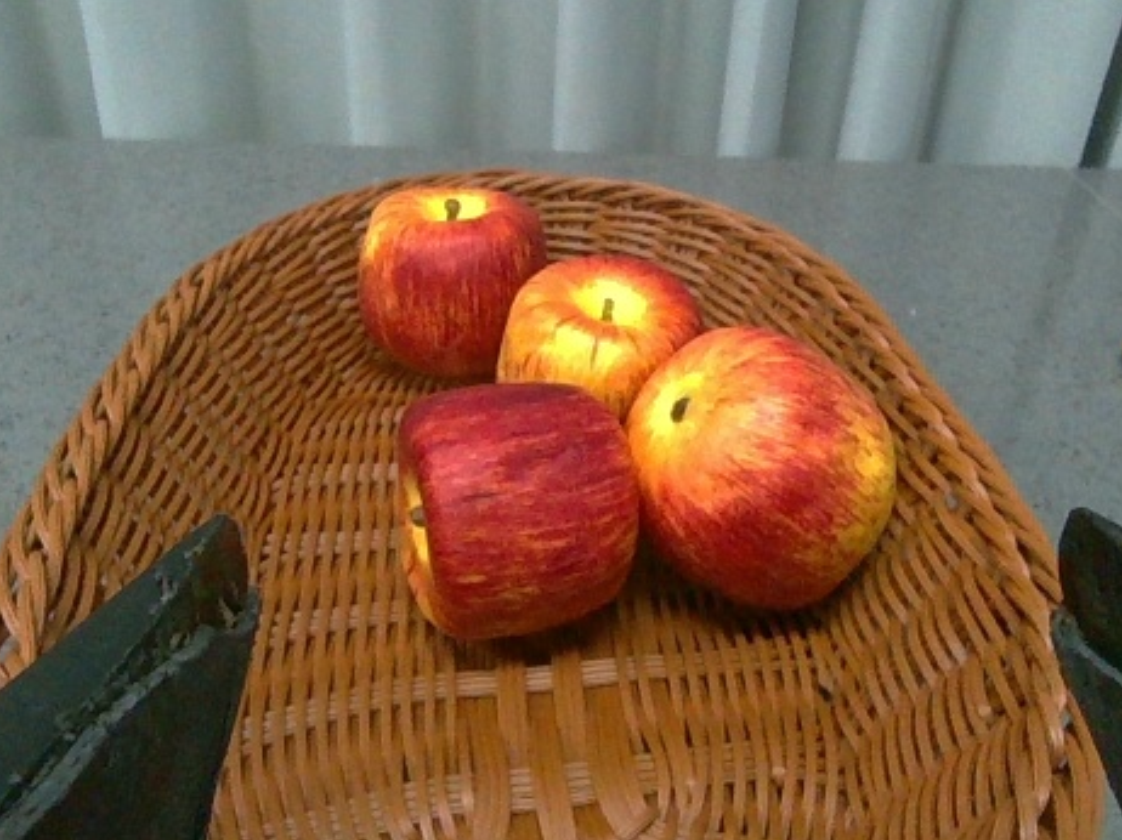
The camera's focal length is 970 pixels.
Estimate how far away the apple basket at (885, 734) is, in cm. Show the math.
Actual size ~ 24.0 cm
Edges: (11, 527), (1043, 531)
Size in pixels = sqrt((1043 - 11)**2 + (531 - 527)**2) = 1032 px
Distance = focal length * actual size / size in pixels = 970 * 24.0 / 1032 = 22.6 cm
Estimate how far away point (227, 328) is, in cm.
32.8
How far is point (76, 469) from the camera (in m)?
0.242
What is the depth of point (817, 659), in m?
0.255
